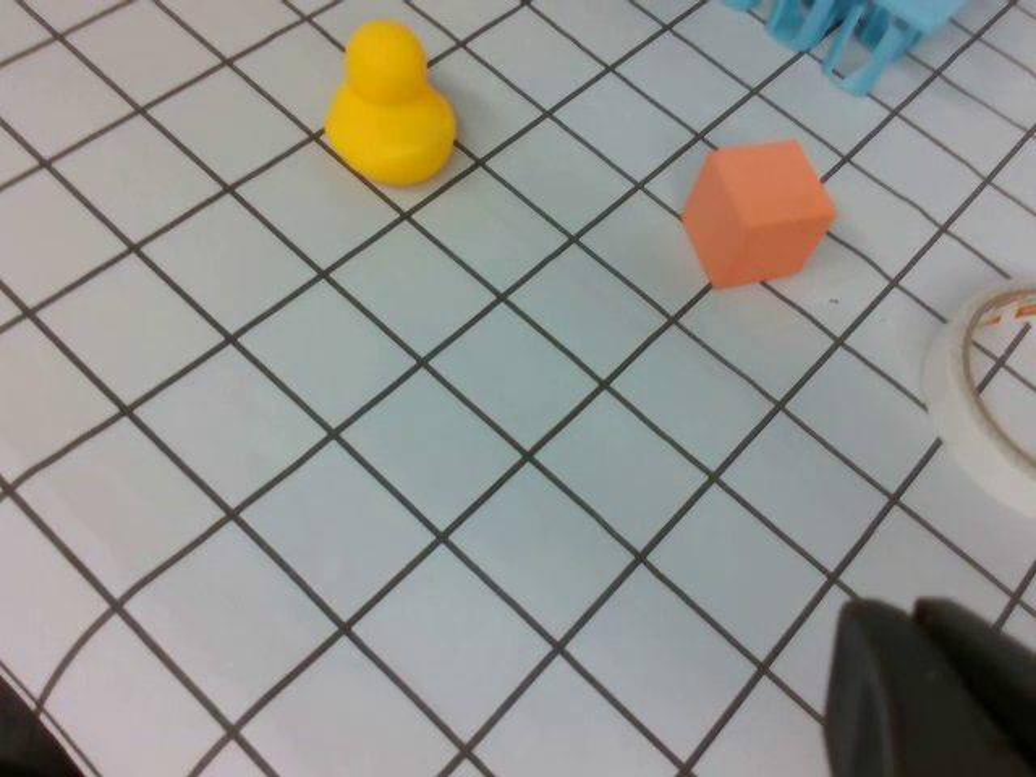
[INFO] the orange cube at (758, 209) physical width: 5.4 centimetres
[INFO] the rack at (860, 34) depth: 45.4 centimetres
[INFO] point-to-point distance the orange cube at (758, 209)–the rack at (860, 34): 16.5 centimetres
